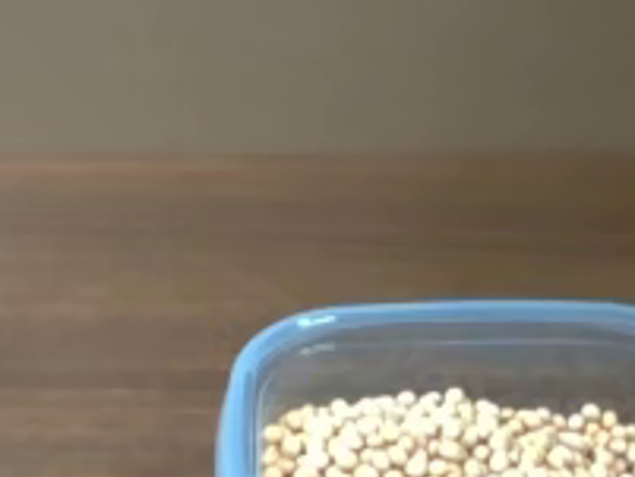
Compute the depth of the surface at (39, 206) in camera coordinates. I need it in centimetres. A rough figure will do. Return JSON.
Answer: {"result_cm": 57}
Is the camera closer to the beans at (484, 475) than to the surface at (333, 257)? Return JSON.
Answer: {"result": true}
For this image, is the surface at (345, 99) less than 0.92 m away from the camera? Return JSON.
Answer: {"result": true}
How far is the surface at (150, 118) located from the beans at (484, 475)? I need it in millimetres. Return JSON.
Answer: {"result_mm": 382}
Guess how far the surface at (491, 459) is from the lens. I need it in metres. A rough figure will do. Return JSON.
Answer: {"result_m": 0.32}
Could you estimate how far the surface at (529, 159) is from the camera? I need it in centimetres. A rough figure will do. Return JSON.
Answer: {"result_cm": 64}
